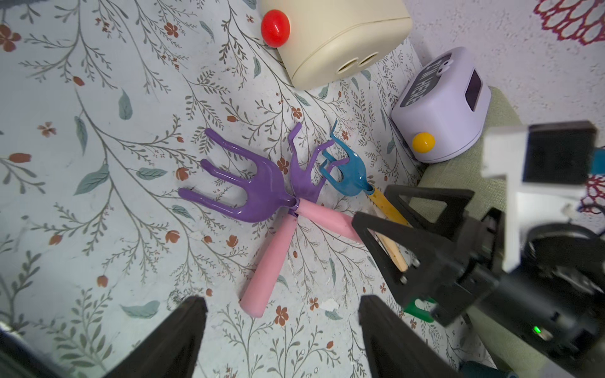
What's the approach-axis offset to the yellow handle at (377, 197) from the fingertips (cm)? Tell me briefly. Roughly 21.2 cm.
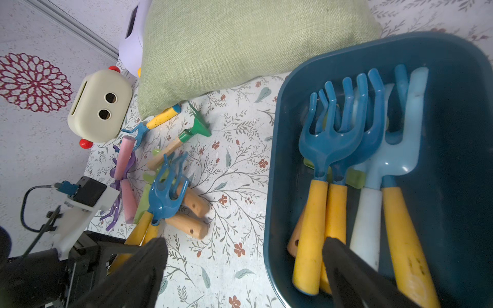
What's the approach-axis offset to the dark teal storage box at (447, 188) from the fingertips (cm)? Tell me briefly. Roughly 6.9 cm.
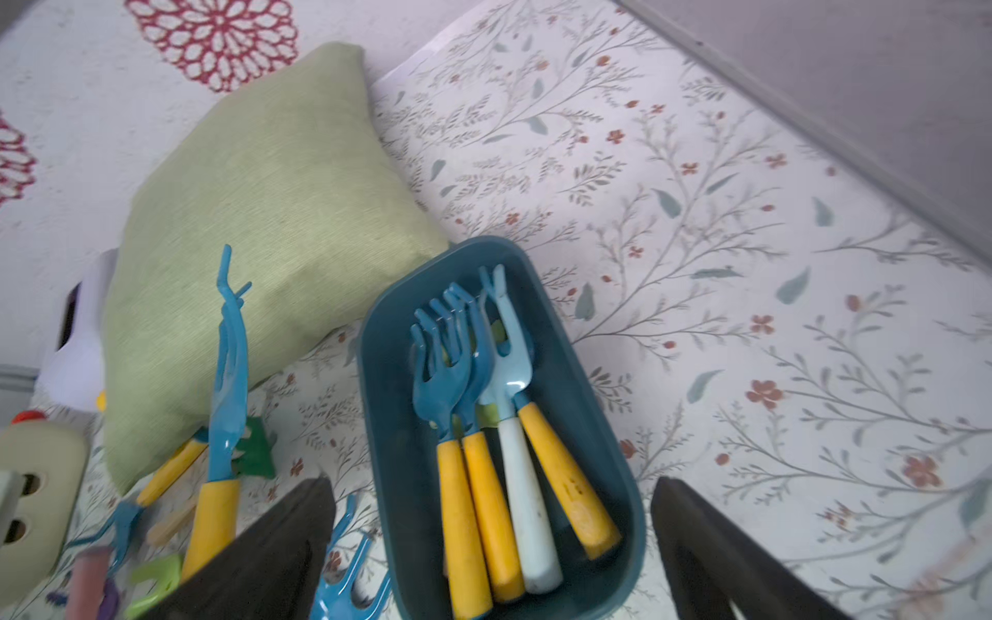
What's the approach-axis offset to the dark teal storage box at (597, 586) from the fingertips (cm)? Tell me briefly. Roughly 4.9 cm.
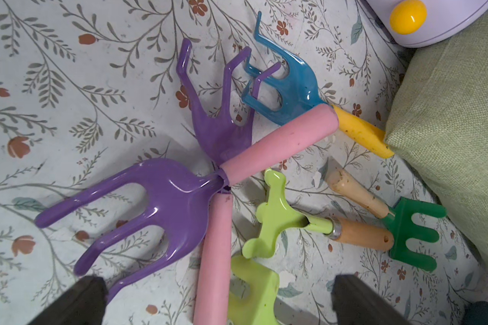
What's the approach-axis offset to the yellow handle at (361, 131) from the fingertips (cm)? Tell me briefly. Roughly 17.9 cm.
